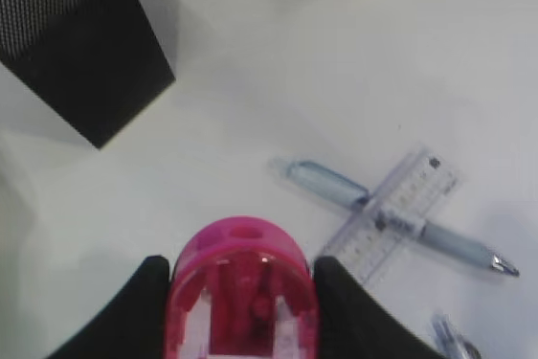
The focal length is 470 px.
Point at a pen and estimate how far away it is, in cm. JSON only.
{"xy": [325, 183], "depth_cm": 28.4}
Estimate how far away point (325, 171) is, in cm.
28.7
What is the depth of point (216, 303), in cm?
10.3
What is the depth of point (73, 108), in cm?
26.8
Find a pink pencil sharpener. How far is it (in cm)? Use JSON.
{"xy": [243, 314], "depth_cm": 10.4}
